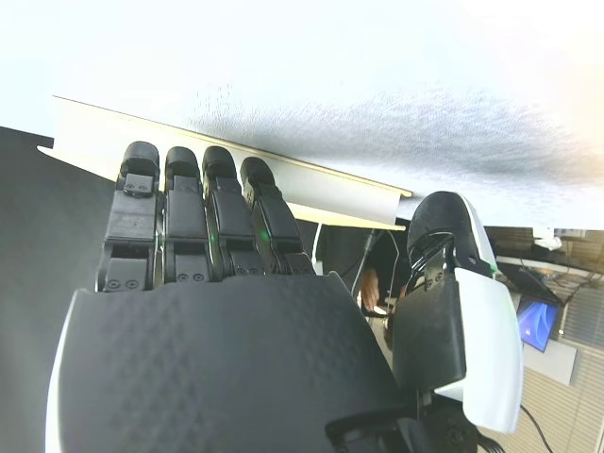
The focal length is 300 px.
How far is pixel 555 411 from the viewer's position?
1678mm

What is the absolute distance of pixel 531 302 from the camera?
166.4cm

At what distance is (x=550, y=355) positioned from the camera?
171.8cm

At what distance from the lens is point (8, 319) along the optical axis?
385 millimetres

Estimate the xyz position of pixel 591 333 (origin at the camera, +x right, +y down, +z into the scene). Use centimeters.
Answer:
(163.8, 51.2, 160.4)

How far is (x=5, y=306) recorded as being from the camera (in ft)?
1.250

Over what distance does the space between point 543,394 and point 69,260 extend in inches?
94.36

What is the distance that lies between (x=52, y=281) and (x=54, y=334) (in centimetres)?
7.9

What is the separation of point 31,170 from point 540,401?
2.498m

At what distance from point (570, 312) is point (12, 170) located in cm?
238.9

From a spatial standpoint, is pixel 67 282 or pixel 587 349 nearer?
pixel 67 282

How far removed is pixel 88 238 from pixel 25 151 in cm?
14.0

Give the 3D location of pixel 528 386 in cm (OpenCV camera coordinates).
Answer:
(140.2, 88.7, 177.9)

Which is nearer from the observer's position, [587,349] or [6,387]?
[6,387]

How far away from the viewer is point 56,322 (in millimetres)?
423

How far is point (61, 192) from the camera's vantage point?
0.416 m

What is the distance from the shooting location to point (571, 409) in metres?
1.630

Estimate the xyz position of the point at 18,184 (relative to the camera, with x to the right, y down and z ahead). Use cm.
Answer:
(-38.4, -8.0, 38.3)

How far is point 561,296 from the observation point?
159.6 centimetres

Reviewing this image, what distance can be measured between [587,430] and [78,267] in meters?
2.476
